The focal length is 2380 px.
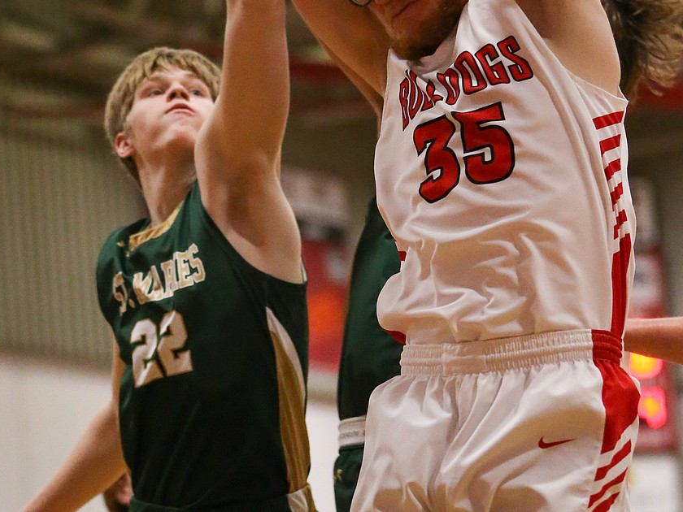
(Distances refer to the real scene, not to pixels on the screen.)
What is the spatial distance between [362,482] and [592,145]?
2.62 feet

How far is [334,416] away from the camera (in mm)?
27070

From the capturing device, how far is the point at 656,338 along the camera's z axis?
5.41 meters

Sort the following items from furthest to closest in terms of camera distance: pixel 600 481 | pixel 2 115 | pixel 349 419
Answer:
pixel 2 115 → pixel 349 419 → pixel 600 481

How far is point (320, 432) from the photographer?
1028 inches

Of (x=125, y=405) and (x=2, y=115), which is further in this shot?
(x=2, y=115)

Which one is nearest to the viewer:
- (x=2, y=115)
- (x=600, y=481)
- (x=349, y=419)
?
(x=600, y=481)

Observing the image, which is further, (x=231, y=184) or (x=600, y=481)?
(x=231, y=184)

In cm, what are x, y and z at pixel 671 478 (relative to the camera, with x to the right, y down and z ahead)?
(368, 248, 2657)

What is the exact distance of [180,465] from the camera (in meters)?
6.44

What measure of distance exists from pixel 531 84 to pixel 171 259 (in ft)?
7.63

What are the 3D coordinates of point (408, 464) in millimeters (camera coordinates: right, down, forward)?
(125, 387, 4428)

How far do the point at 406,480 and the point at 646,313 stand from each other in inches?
910

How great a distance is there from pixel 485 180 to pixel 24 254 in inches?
764

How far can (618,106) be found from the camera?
192 inches

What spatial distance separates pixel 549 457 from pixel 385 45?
173 cm

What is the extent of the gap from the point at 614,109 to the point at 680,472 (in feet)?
74.9

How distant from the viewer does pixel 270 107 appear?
251 inches

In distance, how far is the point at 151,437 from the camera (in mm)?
6598

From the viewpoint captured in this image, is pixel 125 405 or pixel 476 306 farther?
pixel 125 405

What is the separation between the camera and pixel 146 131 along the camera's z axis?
7.48 meters

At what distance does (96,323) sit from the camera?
80.8ft

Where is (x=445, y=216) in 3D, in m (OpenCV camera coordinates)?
(0.20, -0.08, 4.64)
